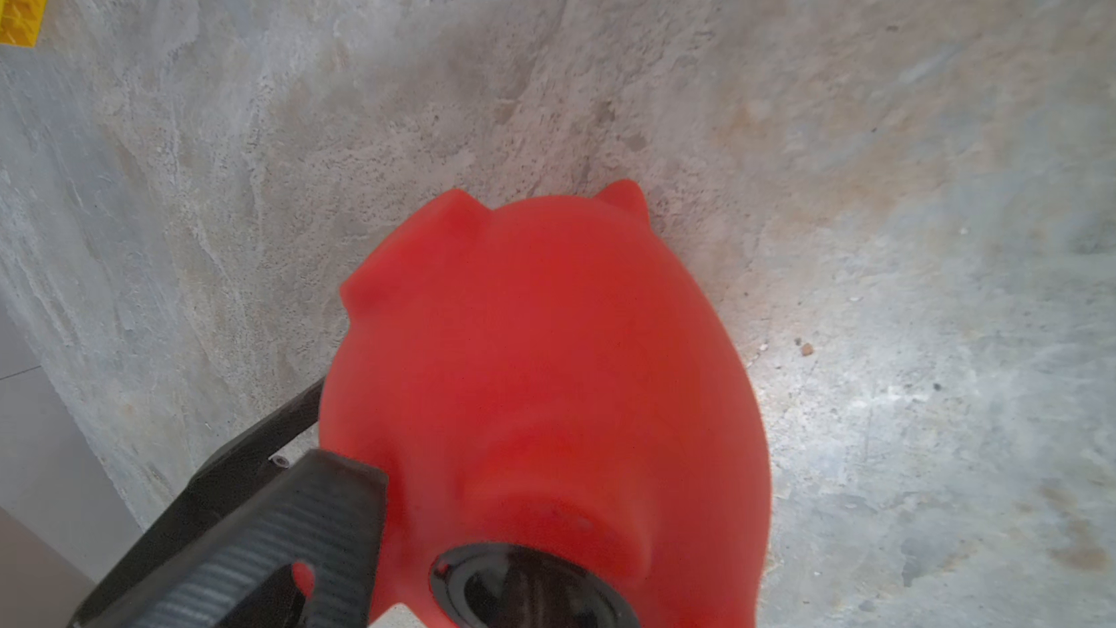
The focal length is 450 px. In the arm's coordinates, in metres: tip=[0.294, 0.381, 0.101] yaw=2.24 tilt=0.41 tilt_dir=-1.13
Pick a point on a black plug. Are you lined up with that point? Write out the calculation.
Black plug: pixel (458, 584)
Where the gripper would land: (625, 383)
Error right in the picture ≈ -0.012 m
Error up in the picture ≈ 0.002 m
Picture right, in the arm's axes = (cos(yaw), sin(yaw)) = (cos(2.24), sin(2.24)) = (-0.620, 0.784)
Picture up, in the arm's axes = (-sin(yaw), cos(yaw)) = (-0.784, -0.620)
Move = error right * picture right + error up * picture up = -0.012 * (-0.620, 0.784) + 0.002 * (-0.784, -0.620) = (0.006, -0.011) m
New position = tip + move = (0.294, 0.381) + (0.006, -0.011) = (0.300, 0.370) m
Length of the move = sqrt(0.006^2 + (-0.011)^2) = 0.013 m
Lined up (within 0.02 m)? 0.013 < 0.02, so yes
